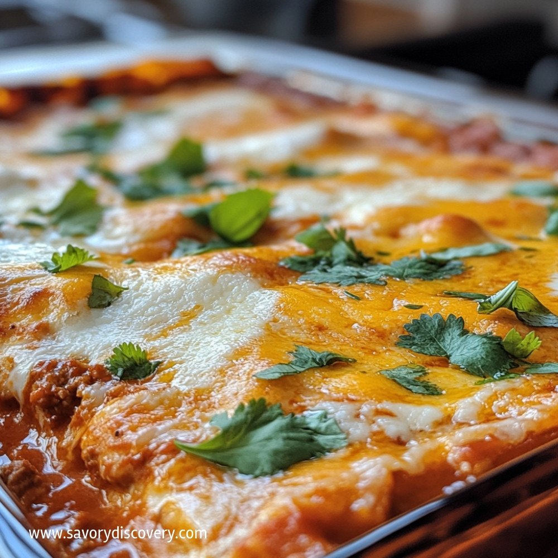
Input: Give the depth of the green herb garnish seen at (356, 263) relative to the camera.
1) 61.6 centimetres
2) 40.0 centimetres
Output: 2
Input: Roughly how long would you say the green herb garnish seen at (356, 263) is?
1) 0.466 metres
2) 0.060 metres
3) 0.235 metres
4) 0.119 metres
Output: 2
